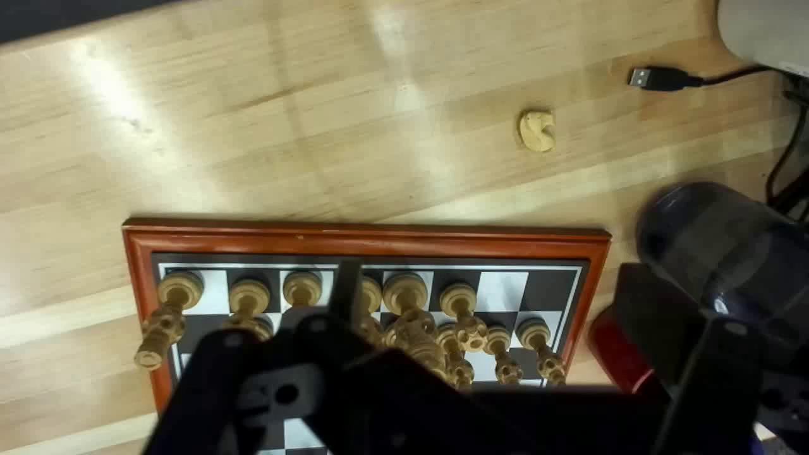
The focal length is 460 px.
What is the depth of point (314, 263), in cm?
35.3
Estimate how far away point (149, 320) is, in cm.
30.1
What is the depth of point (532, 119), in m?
0.336
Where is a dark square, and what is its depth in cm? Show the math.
Position in the image: (548, 286)
Edges: (524, 290), (572, 290)
Apparent size = 572 - 524 = 48 px
Actual size ~ 4.3 cm
Depth = focal length * actual size / apparent size = 460 * 4.3 / 48 = 41.2 cm
